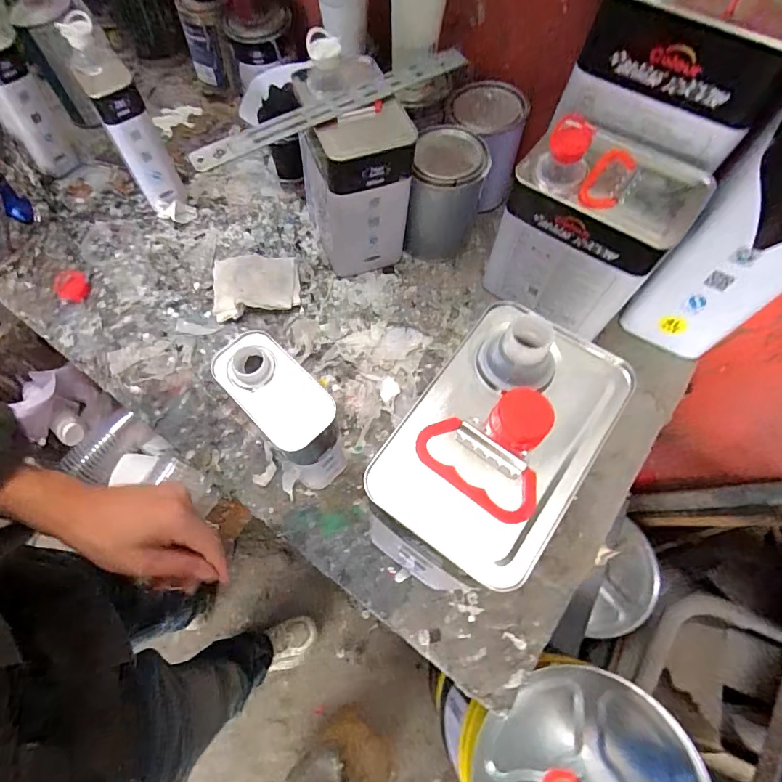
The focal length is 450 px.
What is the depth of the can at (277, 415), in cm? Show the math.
Opposite edges: (234, 339), (341, 473)
Actual size ≈ 17.4 cm
Size in pixels = √((341 − 234)² + (473 − 339)²) = 171 px
Distance from the camera = focal length × actual size ÷ size in pixels = 450 × 17.4 ÷ 171 = 45.8 cm
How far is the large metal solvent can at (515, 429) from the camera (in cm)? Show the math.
Opposite edges: (559, 326), (415, 576)
Actual size ≈ 24.1 cm
Size in pixels = √((559 − 415)² + (576 − 326)²) = 289 px
Distance from the camera = focal length × actual size ÷ size in pixels = 450 × 24.1 ÷ 289 = 37.5 cm
